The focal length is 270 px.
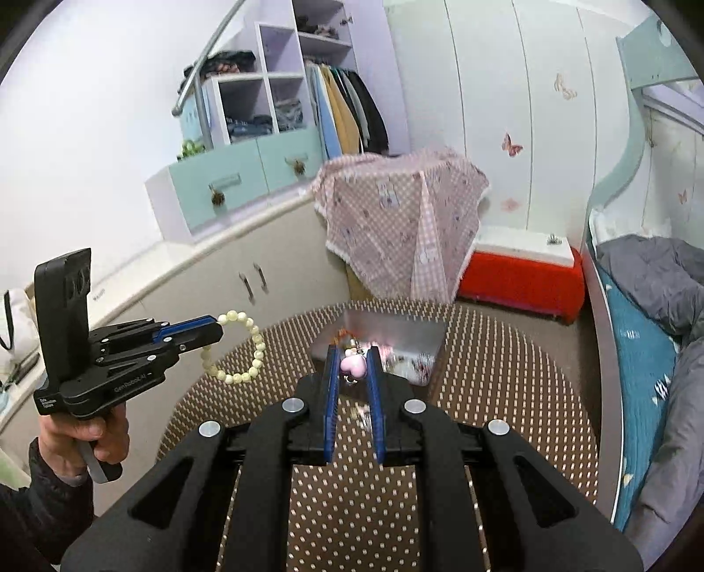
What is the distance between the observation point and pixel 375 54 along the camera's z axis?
1.159 metres

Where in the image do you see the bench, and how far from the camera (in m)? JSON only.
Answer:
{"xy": [506, 365], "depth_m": 0.308}

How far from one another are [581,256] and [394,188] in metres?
1.177

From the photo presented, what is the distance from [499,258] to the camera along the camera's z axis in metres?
1.219

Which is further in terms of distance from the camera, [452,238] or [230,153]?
[452,238]

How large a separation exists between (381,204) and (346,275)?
1.543 feet

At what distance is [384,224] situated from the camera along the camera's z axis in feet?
3.421

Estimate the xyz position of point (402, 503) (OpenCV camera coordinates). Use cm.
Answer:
(5.0, 20.7, 19.6)

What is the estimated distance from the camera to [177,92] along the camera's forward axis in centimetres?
82.6

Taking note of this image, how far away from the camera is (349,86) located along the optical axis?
1.152 m

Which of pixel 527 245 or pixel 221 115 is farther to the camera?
pixel 527 245

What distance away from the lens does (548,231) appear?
126.6 centimetres

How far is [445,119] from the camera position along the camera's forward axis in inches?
50.28

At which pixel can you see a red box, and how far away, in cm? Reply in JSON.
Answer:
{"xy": [519, 273], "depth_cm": 118.3}

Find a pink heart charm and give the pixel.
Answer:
(352, 368)

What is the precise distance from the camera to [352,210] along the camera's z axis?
1.110 meters

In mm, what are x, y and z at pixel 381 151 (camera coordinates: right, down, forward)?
(174, -770, 1405)

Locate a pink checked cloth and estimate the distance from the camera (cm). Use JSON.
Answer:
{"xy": [396, 220], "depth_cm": 100.3}

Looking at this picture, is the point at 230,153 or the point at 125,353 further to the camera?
the point at 230,153

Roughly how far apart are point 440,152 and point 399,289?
780 mm

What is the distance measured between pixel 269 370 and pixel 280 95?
1263 mm

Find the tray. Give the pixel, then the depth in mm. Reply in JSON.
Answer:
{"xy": [423, 337], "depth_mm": 336}
